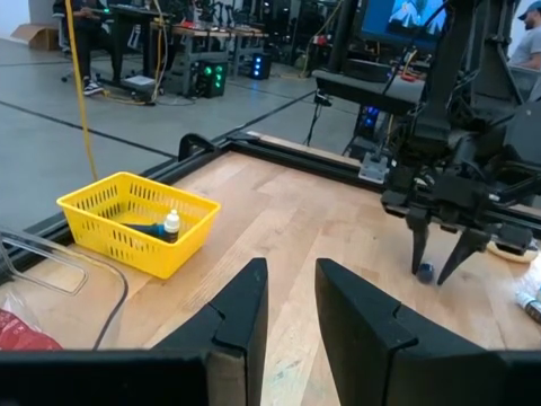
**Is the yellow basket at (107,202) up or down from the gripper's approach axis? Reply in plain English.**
Move down.

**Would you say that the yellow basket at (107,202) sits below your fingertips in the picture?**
No.

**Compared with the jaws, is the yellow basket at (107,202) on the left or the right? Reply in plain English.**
I'm going with left.

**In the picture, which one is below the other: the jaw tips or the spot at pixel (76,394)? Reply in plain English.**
In the picture, the spot at pixel (76,394) is below the jaw tips.

